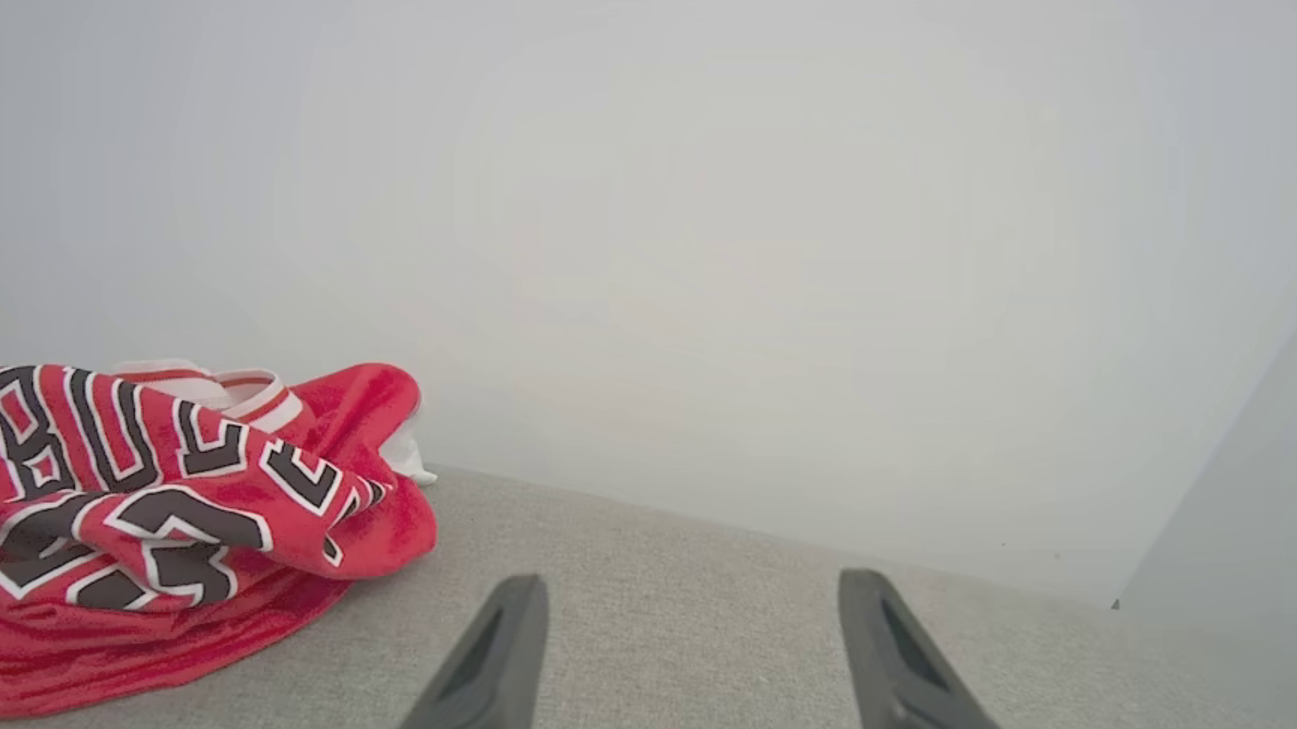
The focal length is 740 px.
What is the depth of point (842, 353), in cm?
62.2
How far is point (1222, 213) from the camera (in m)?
0.60
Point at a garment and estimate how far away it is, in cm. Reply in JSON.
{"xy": [75, 531], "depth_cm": 22.2}
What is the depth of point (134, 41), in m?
0.47
